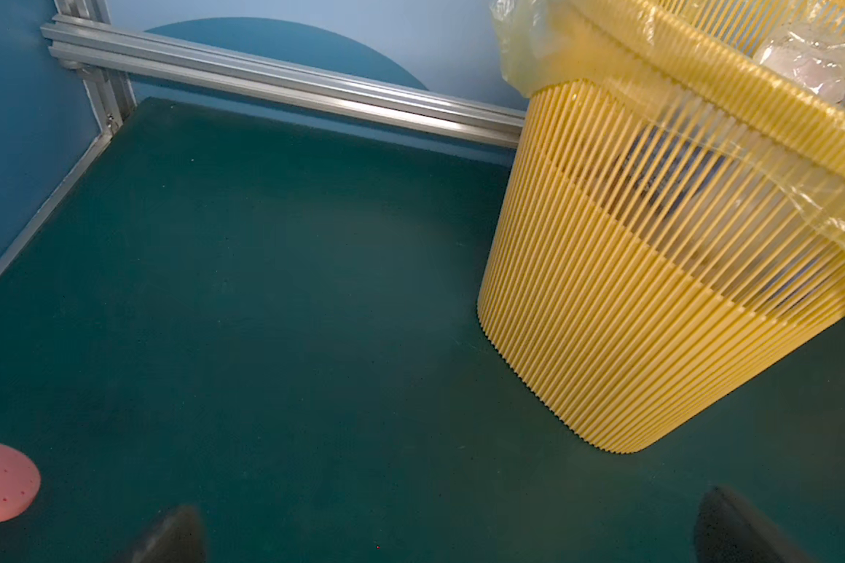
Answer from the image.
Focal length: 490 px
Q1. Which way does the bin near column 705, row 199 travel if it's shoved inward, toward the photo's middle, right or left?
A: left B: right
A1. A

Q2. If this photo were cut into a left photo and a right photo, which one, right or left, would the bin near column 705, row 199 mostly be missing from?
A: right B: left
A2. B

